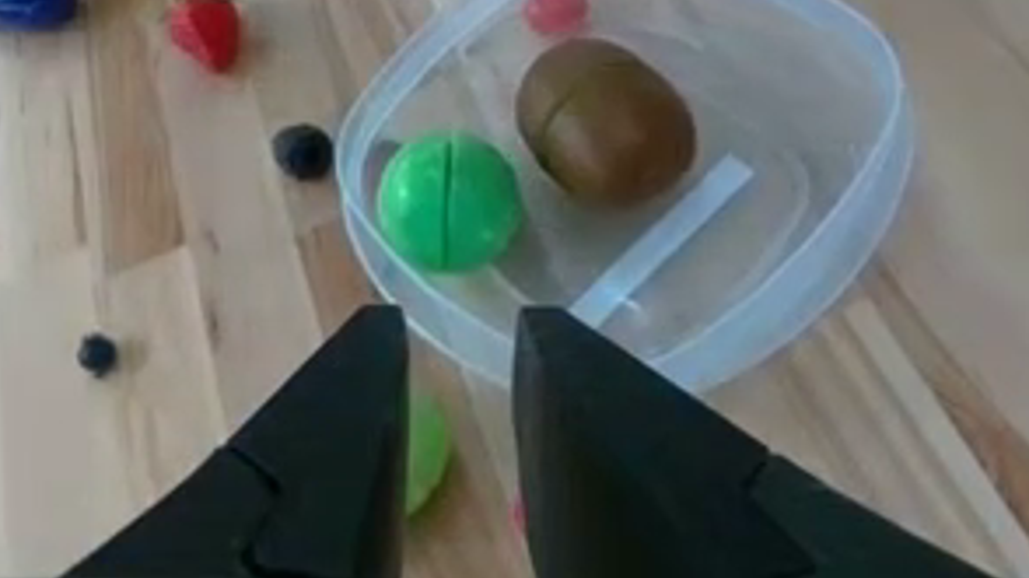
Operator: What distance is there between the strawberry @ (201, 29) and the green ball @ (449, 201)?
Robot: 18.0 cm
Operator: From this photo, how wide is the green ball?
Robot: 5.0 cm
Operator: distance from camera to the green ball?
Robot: 37.5 cm
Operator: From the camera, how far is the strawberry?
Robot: 50.4 cm
